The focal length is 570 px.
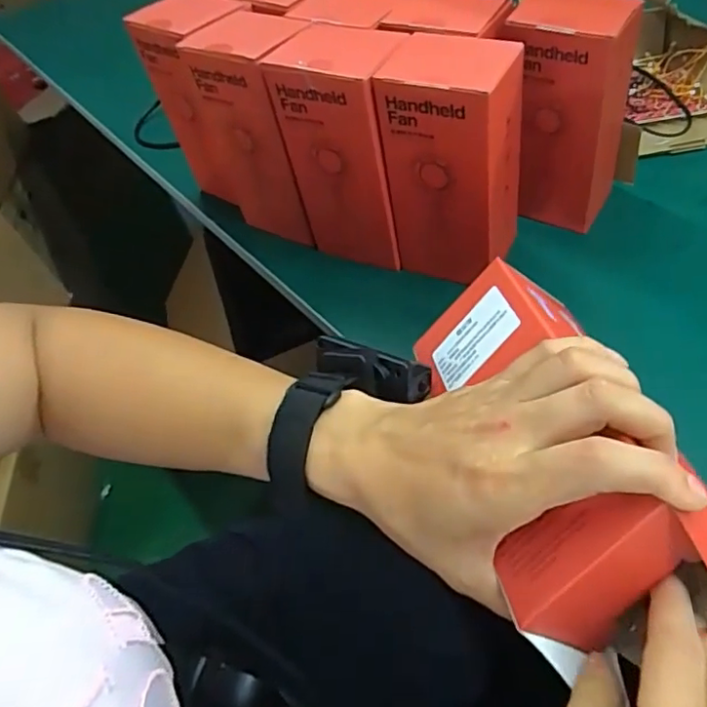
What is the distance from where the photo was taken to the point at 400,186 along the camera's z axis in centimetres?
42.4

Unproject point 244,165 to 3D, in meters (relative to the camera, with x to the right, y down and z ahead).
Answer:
(-0.095, -0.169, 0.503)

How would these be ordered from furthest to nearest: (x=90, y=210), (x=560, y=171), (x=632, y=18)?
1. (x=90, y=210)
2. (x=560, y=171)
3. (x=632, y=18)

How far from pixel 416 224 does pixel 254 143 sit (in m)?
0.153

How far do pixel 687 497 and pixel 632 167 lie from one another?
38.4 centimetres

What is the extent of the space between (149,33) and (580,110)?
1.167ft

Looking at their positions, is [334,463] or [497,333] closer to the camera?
[334,463]

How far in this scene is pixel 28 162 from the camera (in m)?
1.380

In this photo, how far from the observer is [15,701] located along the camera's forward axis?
0.669ft

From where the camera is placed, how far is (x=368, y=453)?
28.0cm

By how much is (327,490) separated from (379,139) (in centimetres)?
24.1

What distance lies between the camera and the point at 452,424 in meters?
0.263

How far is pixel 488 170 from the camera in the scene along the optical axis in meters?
0.370

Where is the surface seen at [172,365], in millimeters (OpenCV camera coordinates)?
(-100, 3, 347)

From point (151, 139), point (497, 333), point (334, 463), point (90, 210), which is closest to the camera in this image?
point (334, 463)

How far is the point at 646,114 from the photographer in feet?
1.791

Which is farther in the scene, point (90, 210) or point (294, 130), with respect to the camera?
point (90, 210)

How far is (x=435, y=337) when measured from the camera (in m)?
0.362

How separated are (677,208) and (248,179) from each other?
0.393 meters

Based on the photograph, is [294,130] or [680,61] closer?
[294,130]

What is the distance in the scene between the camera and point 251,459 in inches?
12.65

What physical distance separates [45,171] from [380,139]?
4.152ft

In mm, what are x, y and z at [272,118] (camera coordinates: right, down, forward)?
(-61, -182, 428)
